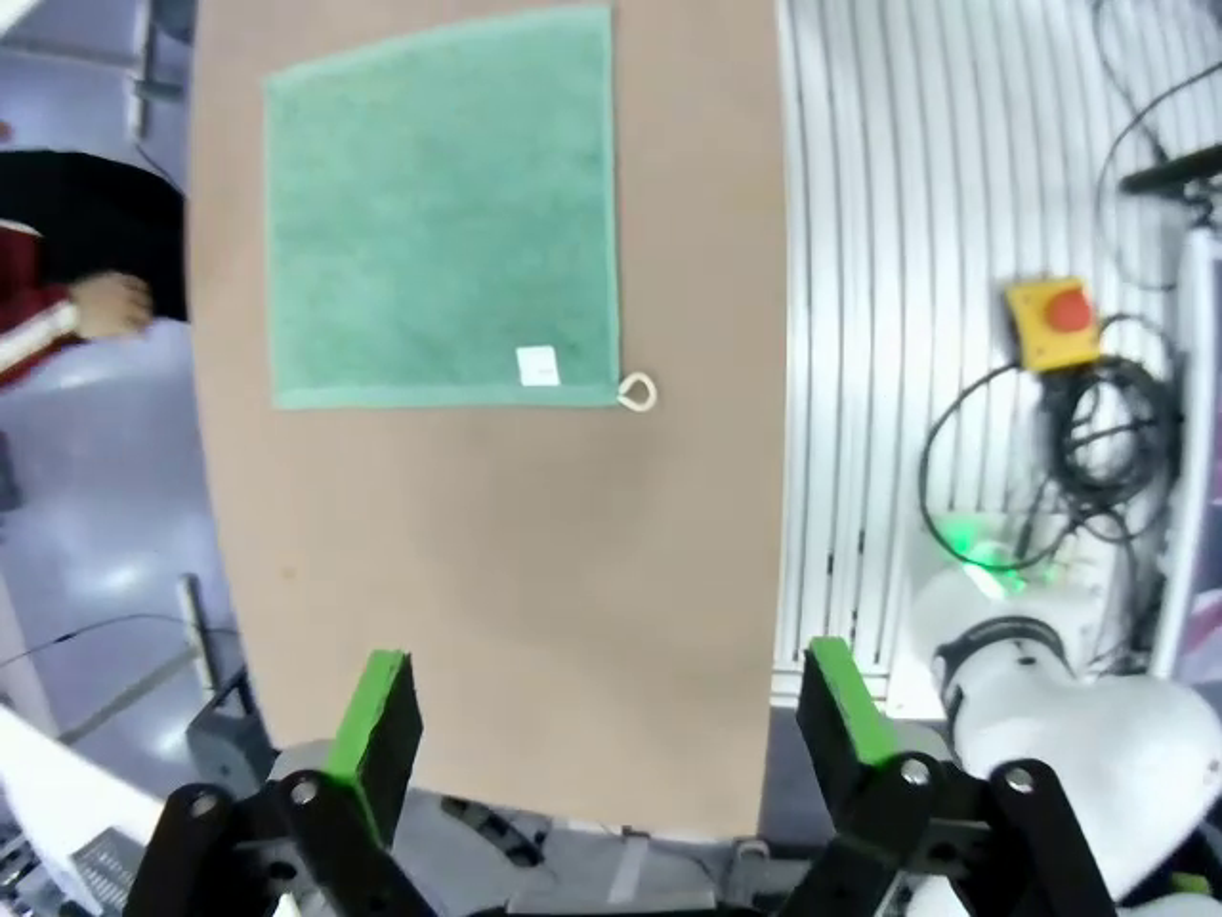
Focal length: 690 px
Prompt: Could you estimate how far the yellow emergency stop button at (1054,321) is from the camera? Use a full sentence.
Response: The scene depth at the yellow emergency stop button at (1054,321) is 494 mm.

